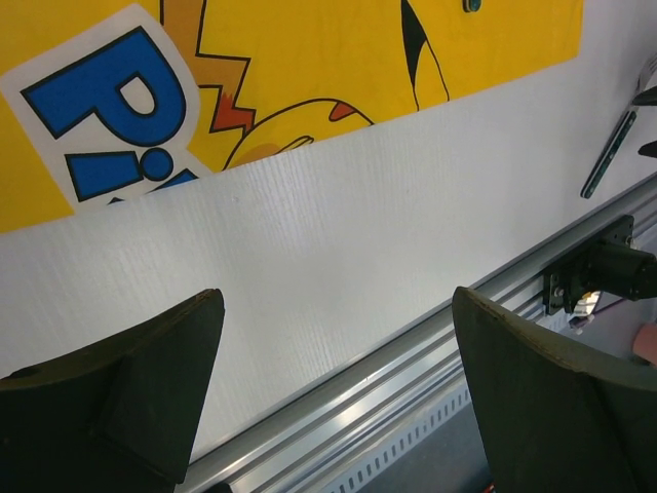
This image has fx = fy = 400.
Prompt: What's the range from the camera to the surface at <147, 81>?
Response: Approximately 0.202 m

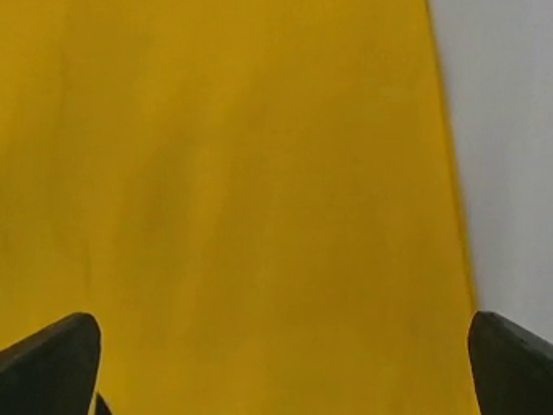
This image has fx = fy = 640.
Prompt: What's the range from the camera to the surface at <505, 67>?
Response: Approximately 0.336 m

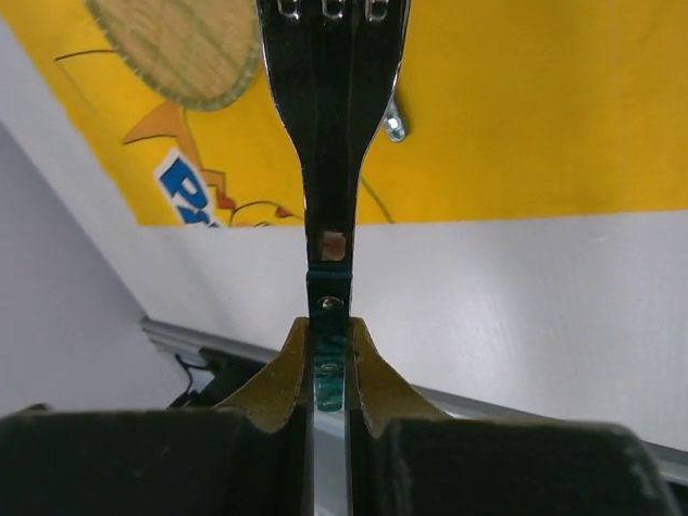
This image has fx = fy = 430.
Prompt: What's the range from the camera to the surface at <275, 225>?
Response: Approximately 0.379 m

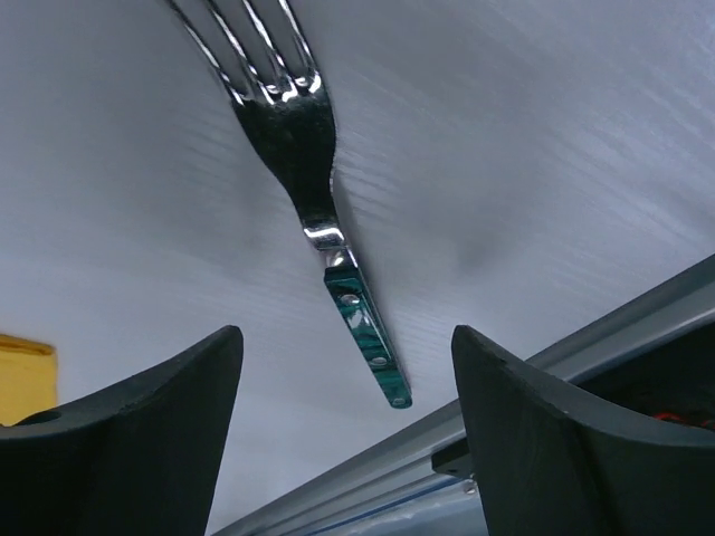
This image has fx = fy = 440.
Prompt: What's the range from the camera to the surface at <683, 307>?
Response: Approximately 0.165 m

